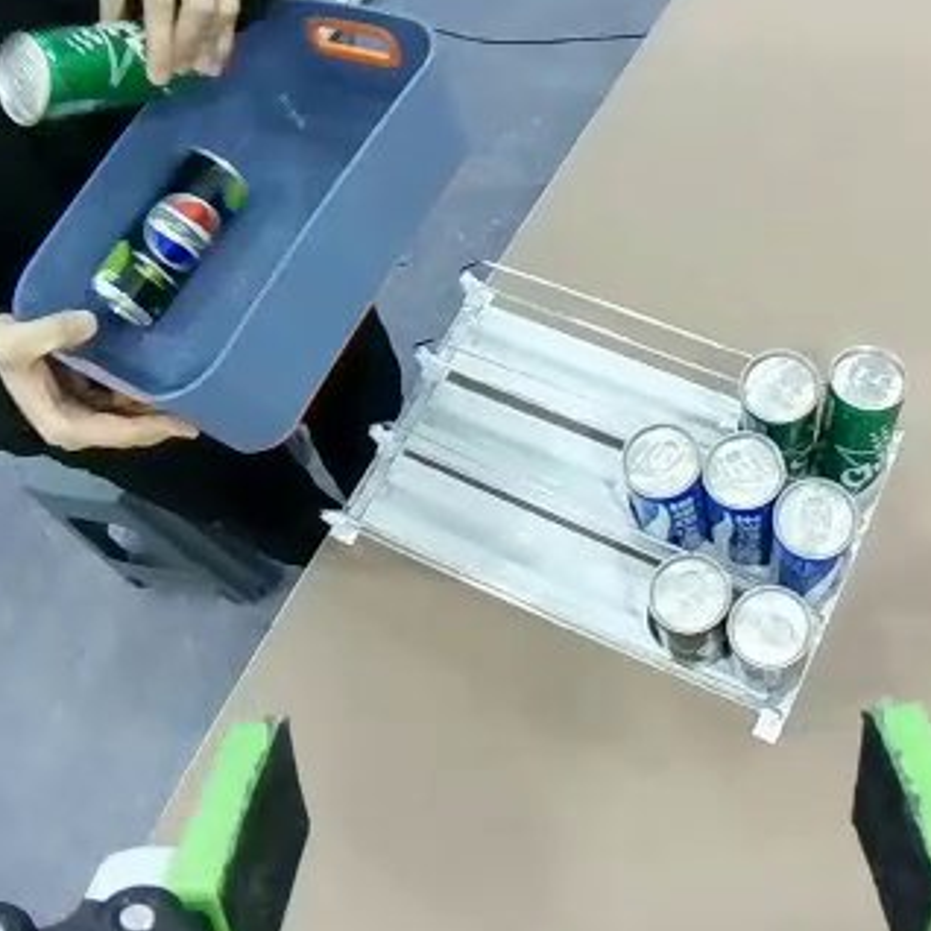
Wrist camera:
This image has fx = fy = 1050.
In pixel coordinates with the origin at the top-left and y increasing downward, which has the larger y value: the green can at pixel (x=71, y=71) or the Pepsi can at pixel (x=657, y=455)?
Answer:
The Pepsi can
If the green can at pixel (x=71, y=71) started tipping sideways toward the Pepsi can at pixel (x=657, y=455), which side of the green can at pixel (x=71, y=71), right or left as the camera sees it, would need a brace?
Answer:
Right
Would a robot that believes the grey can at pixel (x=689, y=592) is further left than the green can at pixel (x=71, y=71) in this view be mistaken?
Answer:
Yes
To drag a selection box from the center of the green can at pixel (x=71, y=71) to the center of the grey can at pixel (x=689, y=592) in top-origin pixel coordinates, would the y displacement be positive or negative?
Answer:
Positive
